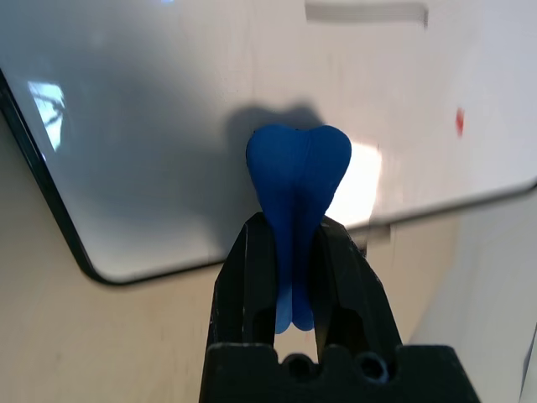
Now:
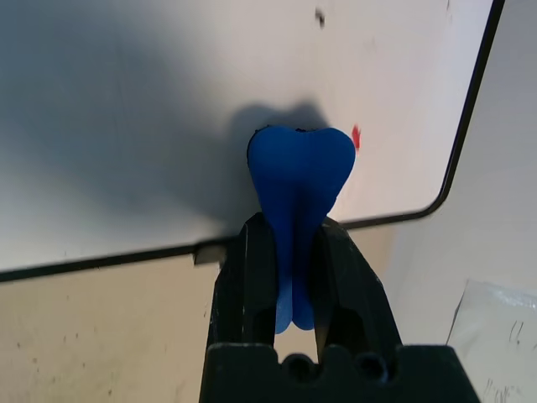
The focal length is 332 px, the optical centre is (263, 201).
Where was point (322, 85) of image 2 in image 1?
[408, 91]
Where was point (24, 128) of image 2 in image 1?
[172, 156]
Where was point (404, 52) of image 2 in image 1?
[481, 51]
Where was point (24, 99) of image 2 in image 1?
[173, 133]
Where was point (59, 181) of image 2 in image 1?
[196, 197]
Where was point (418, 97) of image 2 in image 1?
[497, 90]
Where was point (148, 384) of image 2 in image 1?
hidden
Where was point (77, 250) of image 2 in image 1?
[208, 254]
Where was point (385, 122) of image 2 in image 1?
[467, 116]
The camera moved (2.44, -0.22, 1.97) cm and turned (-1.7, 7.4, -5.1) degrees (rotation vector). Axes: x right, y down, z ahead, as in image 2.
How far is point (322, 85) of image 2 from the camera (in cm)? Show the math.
Match in image 1: (408, 91)
Lens distortion: small
Corrected for the turn = (408, 91) rotated by (1.7, -7.4, 5.1) degrees = (370, 97)
Disparity in x = 370 - 322 = 48 px
Pixels from centre = 370 - 263 = 107 px
Depth = (focal length * move right - pixels from centre * move ahead) / disparity = (332 * 2.44 - 107 * 1.97) / 48 = (810.08 - 210.79) / 48 = 599.29 / 48 = 12.5 cm
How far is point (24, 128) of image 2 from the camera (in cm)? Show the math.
Match in image 1: (172, 156)
Lens distortion: small
Corrected for the turn = (172, 156) rotated by (1.7, -7.4, 5.1) degrees = (129, 133)
Disparity in x = 129 - 24 = 105 px
Pixels from centre = 129 - 263 = -134 px
Depth = (focal length * move right - pixels from centre * move ahead) / disparity = (332 * 2.44 - (-134) * 1.97) / 105 = (810.08 - (-263.98)) / 105 = 1074.06 / 105 = 10.2 cm
